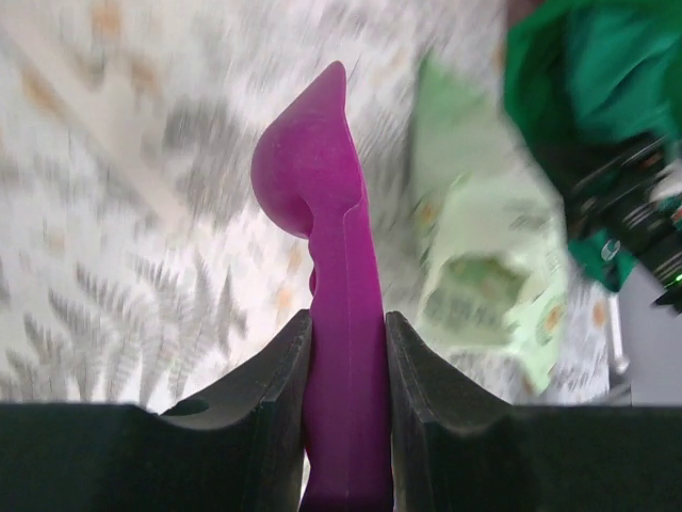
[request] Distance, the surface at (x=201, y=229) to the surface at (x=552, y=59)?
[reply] about 52.6 cm
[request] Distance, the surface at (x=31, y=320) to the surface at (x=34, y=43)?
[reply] about 15.9 cm
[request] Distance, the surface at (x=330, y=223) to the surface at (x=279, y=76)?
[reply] about 26.5 cm
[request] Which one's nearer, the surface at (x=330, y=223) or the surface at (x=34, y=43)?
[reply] the surface at (x=330, y=223)
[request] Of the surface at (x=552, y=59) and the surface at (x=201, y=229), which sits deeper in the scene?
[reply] the surface at (x=552, y=59)
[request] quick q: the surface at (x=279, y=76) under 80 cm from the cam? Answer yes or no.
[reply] yes
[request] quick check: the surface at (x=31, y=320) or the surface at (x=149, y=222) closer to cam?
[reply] the surface at (x=31, y=320)
